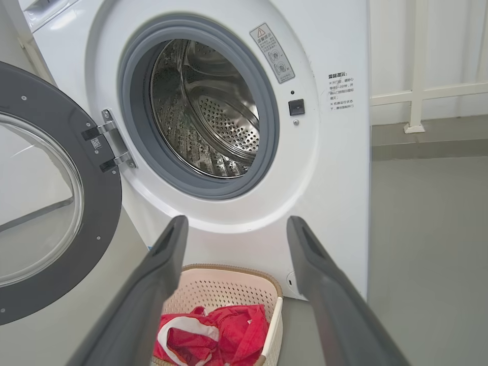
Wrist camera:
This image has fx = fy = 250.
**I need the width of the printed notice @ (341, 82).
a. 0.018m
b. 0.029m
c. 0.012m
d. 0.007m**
b

